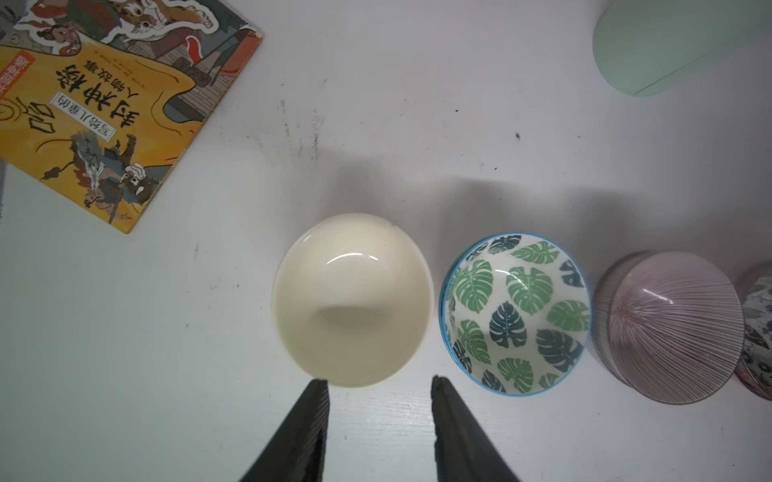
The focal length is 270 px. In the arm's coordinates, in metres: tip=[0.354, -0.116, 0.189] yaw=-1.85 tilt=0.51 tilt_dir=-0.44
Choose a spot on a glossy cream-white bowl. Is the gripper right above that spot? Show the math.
Glossy cream-white bowl: pixel (352, 283)
Spot straight below the gripper: (365, 297)
Offset right in the image ≈ -0.012 m
Offset up in the image ≈ 0.017 m
Image right, in the arm's axes = (cos(yaw), sin(yaw)) = (cos(-1.85), sin(-1.85)) = (-0.276, -0.961)
Image up, in the arm's axes = (-sin(yaw), cos(yaw)) = (0.961, -0.276)
Move = offset right × image right + offset up × image up = -0.012 × (-0.276, -0.961) + 0.017 × (0.961, -0.276) = (0.020, 0.007) m
Goal = tip + move = (0.354, -0.116) + (0.020, 0.007) = (0.374, -0.109) m
Distance to move = √(0.020² + 0.007²) = 0.021 m
Lined up (within 0.02 m)? 0.021 ≥ 0.02, so no
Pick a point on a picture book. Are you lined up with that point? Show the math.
Picture book: pixel (119, 74)
Spot straight below the gripper: (365, 297)
Offset right in the image ≈ -0.234 m
Offset up in the image ≈ 0.204 m
Image right, in the arm's axes = (cos(yaw), sin(yaw)) = (cos(-1.85), sin(-1.85)) = (-0.276, -0.961)
Image up, in the arm's axes = (-sin(yaw), cos(yaw)) = (0.961, -0.276)
Move = offset right × image right + offset up × image up = -0.234 × (-0.276, -0.961) + 0.204 × (0.961, -0.276) = (0.261, 0.169) m
Goal = tip + move = (0.354, -0.116) + (0.261, 0.169) = (0.615, 0.053) m
Distance to move = √(0.261² + 0.169²) = 0.311 m
Lined up (within 0.02 m)? 0.311 ≥ 0.02, so no
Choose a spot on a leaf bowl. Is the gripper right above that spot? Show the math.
Leaf bowl: pixel (516, 315)
Spot straight below the gripper: (365, 297)
Offset right in the image ≈ 0.143 m
Offset up in the image ≈ -0.015 m
Image right, in the arm's axes = (cos(yaw), sin(yaw)) = (cos(-1.85), sin(-1.85)) = (-0.276, -0.961)
Image up, in the arm's axes = (-sin(yaw), cos(yaw)) = (0.961, -0.276)
Move = offset right × image right + offset up × image up = 0.143 × (-0.276, -0.961) + (-0.015) × (0.961, -0.276) = (-0.054, -0.133) m
Goal = tip + move = (0.354, -0.116) + (-0.054, -0.133) = (0.300, -0.249) m
Distance to move = √((-0.054)² + (-0.133)²) = 0.144 m
Lined up (within 0.02 m)? 0.144 ≥ 0.02, so no
